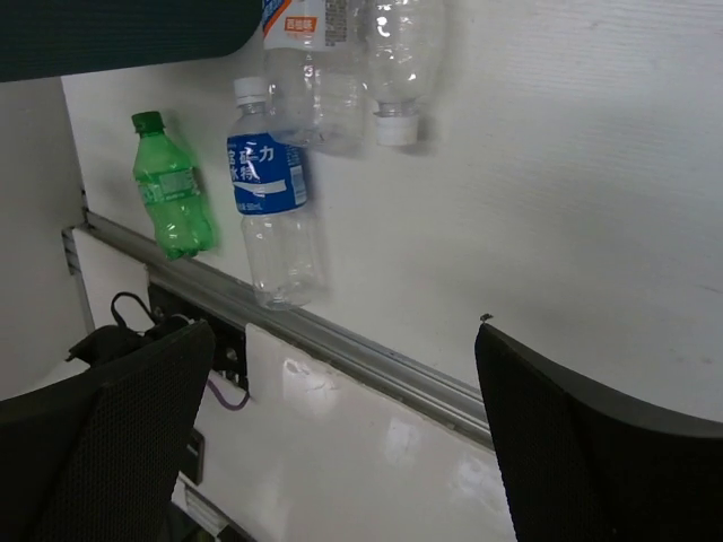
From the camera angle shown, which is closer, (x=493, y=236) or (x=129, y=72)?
(x=493, y=236)

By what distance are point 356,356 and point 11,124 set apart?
599 mm

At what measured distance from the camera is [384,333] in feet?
1.467

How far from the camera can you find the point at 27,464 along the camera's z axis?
6.7cm

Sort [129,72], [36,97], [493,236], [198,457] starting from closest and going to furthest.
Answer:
[493,236], [129,72], [36,97], [198,457]

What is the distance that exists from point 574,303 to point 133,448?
1.033ft

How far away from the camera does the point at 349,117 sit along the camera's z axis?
0.374 metres

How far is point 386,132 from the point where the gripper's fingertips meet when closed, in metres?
0.211

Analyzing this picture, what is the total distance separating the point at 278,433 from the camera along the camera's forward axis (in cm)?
61.8

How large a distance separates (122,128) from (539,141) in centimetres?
50.4

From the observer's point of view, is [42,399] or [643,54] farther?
[643,54]

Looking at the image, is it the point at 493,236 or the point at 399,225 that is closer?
the point at 493,236

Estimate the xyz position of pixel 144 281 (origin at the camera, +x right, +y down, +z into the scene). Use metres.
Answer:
(-0.325, 0.006, 0.656)

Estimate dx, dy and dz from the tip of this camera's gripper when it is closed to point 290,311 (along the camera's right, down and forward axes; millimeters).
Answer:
(-76, 22, 367)

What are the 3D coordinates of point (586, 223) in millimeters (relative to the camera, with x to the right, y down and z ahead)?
(156, -38, 305)

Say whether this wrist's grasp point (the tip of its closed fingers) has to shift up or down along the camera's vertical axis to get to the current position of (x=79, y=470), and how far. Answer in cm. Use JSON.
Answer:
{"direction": "down", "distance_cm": 1.8}

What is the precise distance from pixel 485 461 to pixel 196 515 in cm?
74.0

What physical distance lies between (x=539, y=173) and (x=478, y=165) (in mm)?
45

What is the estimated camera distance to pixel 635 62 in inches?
10.16

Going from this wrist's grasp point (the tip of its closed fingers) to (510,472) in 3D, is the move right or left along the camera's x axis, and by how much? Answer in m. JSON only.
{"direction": "right", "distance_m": 0.044}

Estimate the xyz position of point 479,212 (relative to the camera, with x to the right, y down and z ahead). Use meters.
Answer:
(0.092, -0.051, 0.345)

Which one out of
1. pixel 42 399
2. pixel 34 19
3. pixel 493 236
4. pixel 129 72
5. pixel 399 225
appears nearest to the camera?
pixel 42 399

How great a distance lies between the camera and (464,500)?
46.9 centimetres

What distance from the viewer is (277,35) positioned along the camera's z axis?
12.19 inches

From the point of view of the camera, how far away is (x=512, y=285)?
1.156ft

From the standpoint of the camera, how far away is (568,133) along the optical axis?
291 mm

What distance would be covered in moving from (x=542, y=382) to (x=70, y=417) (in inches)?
3.56
